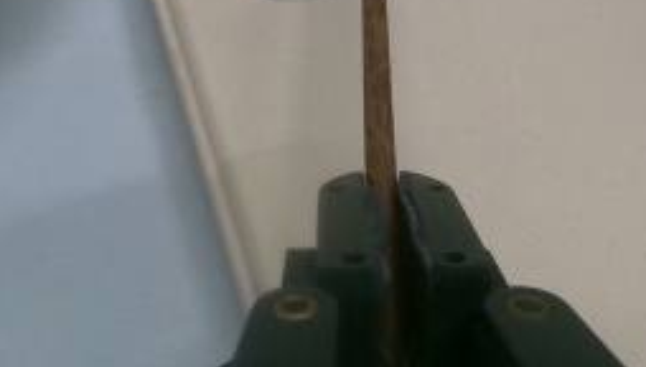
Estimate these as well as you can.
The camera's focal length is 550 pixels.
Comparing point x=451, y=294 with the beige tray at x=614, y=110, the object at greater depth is the beige tray at x=614, y=110.
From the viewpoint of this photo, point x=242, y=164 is 6in away.
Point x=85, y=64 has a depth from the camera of 6in.
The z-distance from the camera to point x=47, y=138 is 5in.
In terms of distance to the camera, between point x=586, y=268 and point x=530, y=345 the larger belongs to point x=586, y=268.
